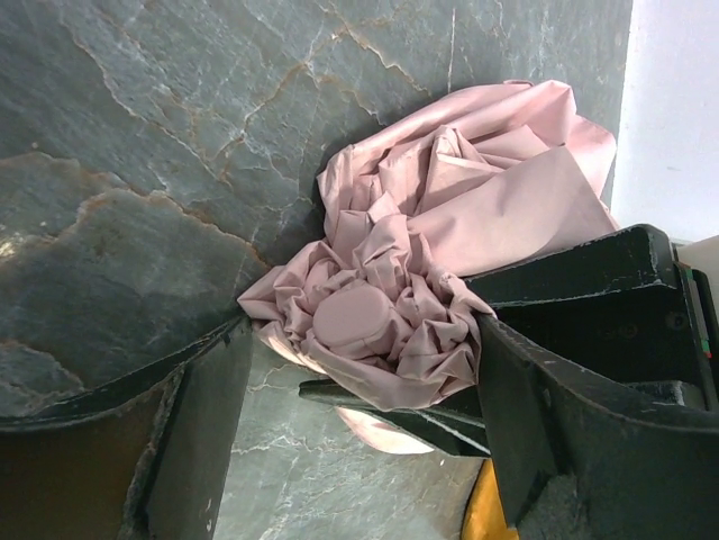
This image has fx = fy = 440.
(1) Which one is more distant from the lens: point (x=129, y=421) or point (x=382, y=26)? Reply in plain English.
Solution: Point (x=382, y=26) is further.
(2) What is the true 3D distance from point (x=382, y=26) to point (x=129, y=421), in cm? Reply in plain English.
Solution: 15.9cm or so.
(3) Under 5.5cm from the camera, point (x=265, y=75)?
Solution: no
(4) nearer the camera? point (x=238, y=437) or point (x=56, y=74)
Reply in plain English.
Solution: Point (x=56, y=74) sits closer.
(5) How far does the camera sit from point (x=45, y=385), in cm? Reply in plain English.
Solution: Its depth is about 10.5cm.
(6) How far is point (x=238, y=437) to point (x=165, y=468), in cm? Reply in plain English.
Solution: 8.4cm
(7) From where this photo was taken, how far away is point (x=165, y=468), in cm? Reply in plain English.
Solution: Maybe 8.5cm.
